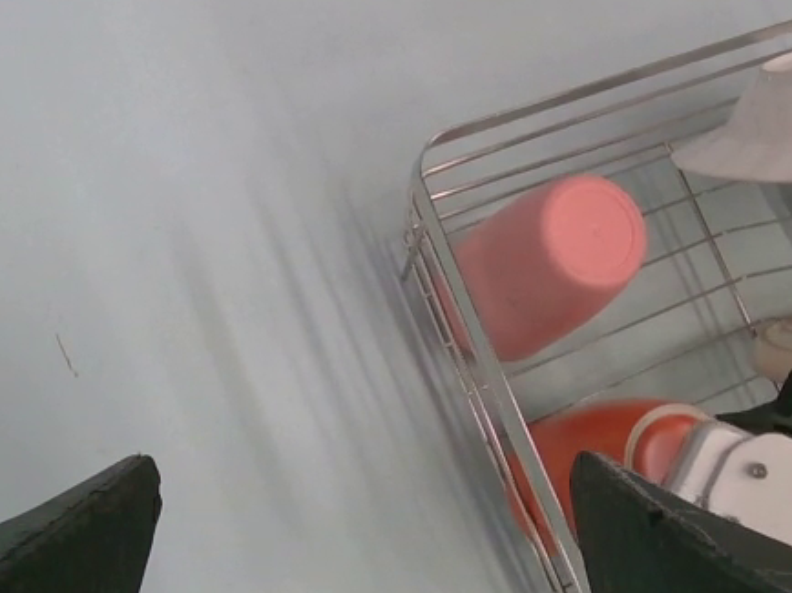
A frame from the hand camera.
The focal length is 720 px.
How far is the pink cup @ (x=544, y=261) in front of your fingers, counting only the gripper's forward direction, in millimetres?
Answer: approx. 156 mm
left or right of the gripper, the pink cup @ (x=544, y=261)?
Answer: right
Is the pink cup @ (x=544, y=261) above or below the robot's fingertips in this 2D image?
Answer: above
